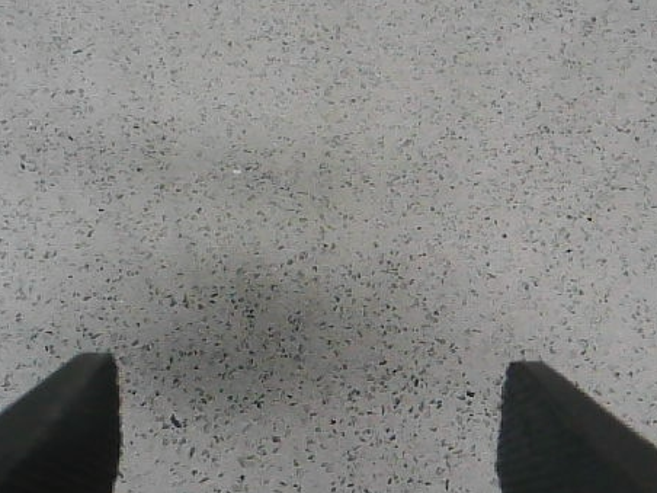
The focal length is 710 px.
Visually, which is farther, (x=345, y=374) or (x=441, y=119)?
(x=441, y=119)

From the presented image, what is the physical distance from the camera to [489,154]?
1.140 feet

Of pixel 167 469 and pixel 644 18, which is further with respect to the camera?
pixel 644 18

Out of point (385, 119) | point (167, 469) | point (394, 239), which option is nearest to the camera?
point (167, 469)

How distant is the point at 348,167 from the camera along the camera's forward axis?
0.341 metres

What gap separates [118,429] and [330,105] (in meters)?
0.263

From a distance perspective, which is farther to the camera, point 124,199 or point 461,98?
point 461,98

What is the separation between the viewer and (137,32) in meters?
0.373

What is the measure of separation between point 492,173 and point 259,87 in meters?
0.123

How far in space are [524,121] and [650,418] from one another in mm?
149

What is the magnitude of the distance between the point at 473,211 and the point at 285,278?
3.66 inches

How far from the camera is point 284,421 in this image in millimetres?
288

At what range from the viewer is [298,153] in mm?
344

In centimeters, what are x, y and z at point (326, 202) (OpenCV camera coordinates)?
(-0.1, -2.0, 33.3)

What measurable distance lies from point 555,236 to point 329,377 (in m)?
0.123

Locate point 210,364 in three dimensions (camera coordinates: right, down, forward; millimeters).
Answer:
(-49, 49, 297)

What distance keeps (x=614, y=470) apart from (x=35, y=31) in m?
0.369

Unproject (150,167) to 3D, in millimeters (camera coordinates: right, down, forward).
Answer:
(-84, -37, 337)

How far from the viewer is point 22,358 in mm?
295

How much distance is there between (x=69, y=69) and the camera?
1.183 ft

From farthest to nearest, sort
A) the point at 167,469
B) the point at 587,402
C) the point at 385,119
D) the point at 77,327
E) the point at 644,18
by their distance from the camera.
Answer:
1. the point at 644,18
2. the point at 385,119
3. the point at 77,327
4. the point at 167,469
5. the point at 587,402

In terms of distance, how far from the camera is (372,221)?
32.9cm

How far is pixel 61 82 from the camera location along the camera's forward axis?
1.171 feet
